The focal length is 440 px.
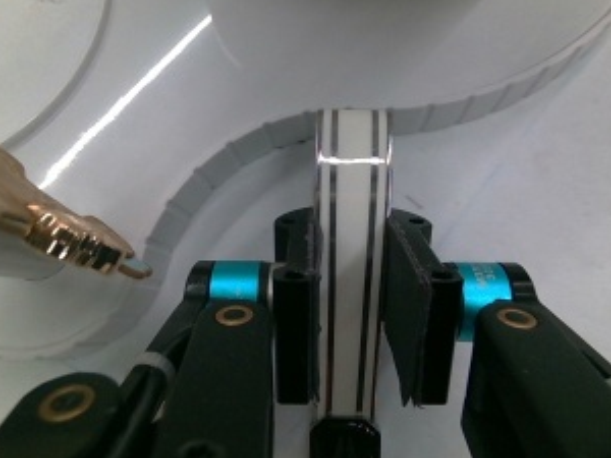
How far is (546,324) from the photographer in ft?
0.221

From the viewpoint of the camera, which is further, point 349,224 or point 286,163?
point 286,163

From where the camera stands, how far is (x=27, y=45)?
0.138 metres

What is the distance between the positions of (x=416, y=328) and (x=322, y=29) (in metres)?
0.083

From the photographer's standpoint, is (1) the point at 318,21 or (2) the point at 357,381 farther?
(1) the point at 318,21

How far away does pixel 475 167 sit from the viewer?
12.2 cm

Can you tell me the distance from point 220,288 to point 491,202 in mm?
79

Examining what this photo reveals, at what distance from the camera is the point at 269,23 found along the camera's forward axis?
4.63 inches

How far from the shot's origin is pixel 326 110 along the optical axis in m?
0.090

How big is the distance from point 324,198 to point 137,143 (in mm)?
58

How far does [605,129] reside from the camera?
4.77 inches

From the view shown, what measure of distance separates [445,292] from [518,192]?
0.063 m

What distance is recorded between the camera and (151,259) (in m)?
0.114

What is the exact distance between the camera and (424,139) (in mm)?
124

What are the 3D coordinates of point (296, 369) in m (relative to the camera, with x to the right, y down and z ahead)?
(-0.002, 0.024, 0.076)

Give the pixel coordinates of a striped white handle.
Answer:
(349, 277)

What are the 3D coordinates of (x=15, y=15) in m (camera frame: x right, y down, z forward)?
(-0.094, -0.069, 0.141)
